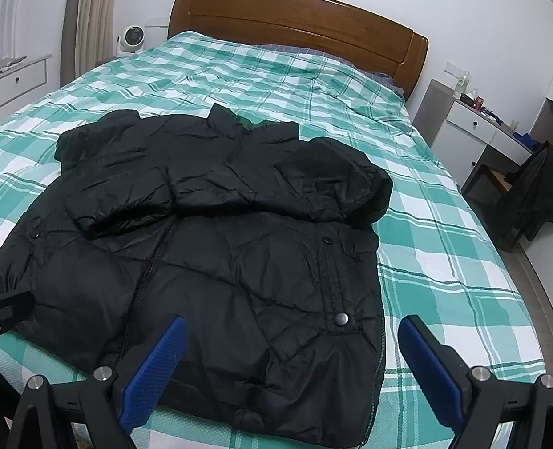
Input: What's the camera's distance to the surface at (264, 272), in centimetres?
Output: Maybe 27.7 cm.
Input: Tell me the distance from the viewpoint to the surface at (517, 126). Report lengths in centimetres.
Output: Around 162.1 cm.
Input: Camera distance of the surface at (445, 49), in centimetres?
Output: Close to 143.9 cm.
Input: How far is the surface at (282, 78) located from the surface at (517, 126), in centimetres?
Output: Somewhere around 213.8 cm.
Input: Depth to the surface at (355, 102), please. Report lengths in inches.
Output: The camera is 49.0 in from the surface at (355, 102).
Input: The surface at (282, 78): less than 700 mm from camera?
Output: no
